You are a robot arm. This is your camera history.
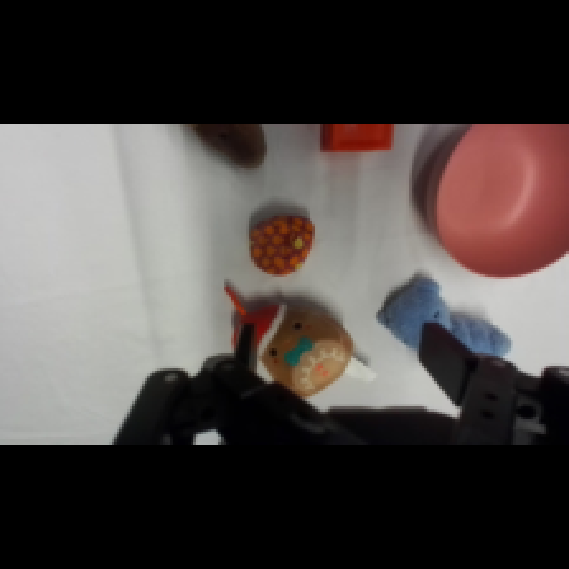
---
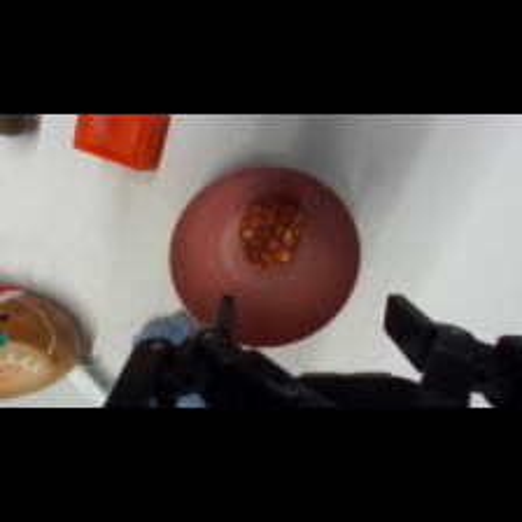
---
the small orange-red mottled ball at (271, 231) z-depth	282 mm
